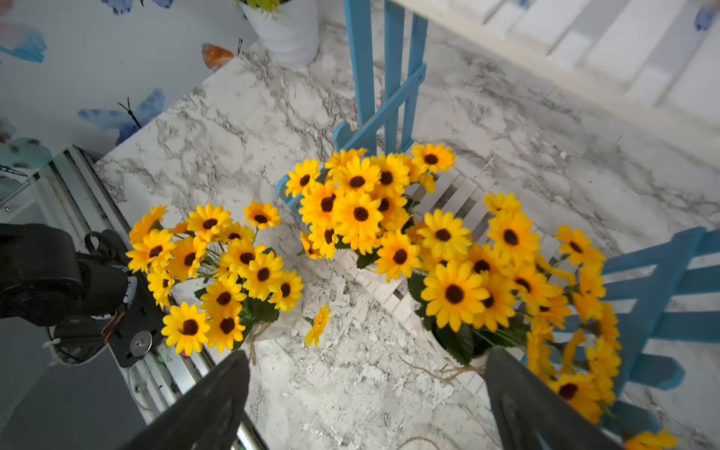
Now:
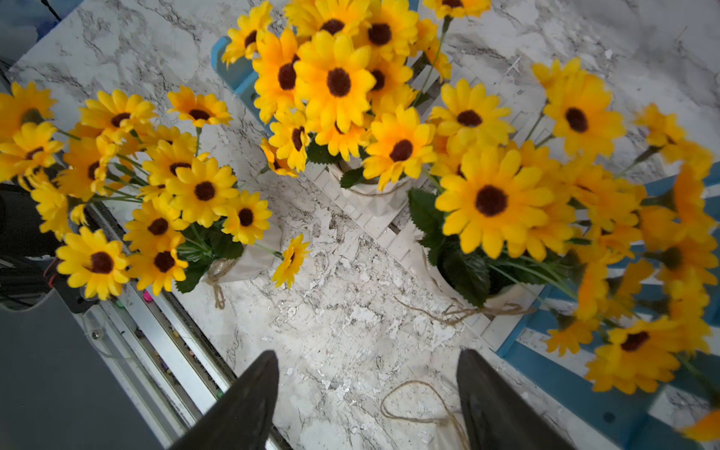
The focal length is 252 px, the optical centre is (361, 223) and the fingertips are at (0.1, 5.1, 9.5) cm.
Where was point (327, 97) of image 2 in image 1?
[353, 221]
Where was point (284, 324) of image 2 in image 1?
[302, 380]
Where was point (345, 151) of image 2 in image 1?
[362, 248]
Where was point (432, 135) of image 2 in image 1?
[419, 250]
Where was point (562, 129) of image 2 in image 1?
[498, 246]
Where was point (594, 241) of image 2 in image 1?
[535, 316]
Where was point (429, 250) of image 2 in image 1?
[423, 319]
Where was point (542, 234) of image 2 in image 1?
[494, 313]
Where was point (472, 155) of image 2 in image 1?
[441, 265]
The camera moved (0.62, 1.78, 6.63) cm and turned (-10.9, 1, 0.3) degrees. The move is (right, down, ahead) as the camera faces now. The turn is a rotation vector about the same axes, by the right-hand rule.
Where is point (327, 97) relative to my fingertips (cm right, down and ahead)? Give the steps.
Match in image 1: (353, 221)
Lens distortion: small, but non-square pixels can throw off triangulation
Depth by eye ≈ 11.6 cm
Right of the camera ≈ -1.6 cm
Down from the camera ≈ -5.4 cm
Offset = (right, down, depth) − fingertips = (-1.6, -5.4, 11.6) − (0.1, 5.1, 9.5) = (-1.7, -10.5, 2.1) cm
Is that point where the fingertips would close? no
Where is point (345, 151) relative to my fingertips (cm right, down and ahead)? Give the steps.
Match in image 1: (362, 248)
Lens distortion: small, but non-square pixels can throw off triangulation
Depth by eye ≈ 14.1 cm
Right of the camera ≈ -0.9 cm
Down from the camera ≈ -3.8 cm
Offset = (right, down, depth) − fingertips = (-0.9, -3.8, 14.1) − (0.1, 5.1, 9.5) = (-1.0, -8.9, 4.6) cm
Is that point where the fingertips would close? no
